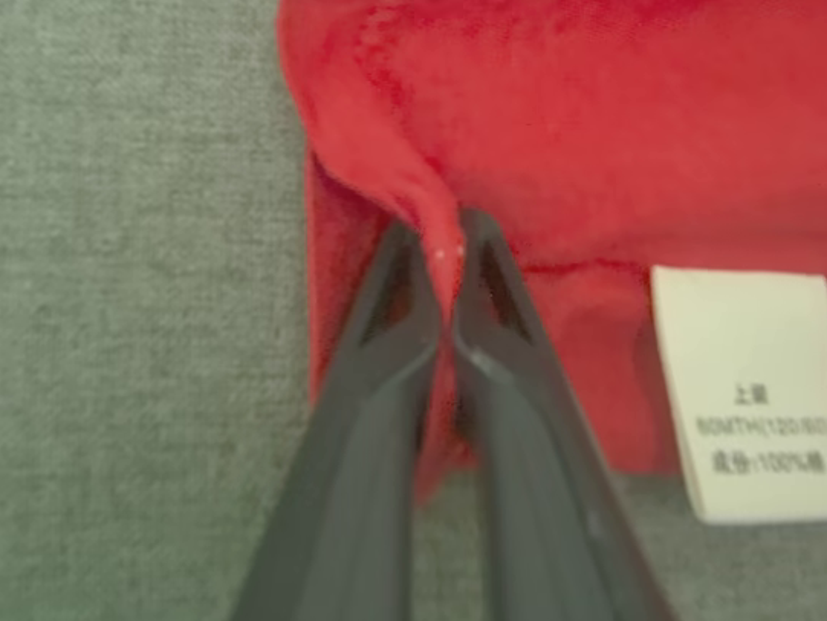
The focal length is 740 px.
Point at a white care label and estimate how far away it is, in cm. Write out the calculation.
Pixel: (743, 320)
Endpoints: (739, 273), (767, 522)
Size in the image = sqrt((767 - 739)**2 + (522 - 273)**2) = 251 px
Real size ~ 3.4 cm
Depth = focal length * real size / size in the image = 740 * 3.4 / 251 = 10.0 cm
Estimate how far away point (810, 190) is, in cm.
11.0
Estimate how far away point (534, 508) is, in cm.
6.5
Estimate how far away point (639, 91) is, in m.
0.114
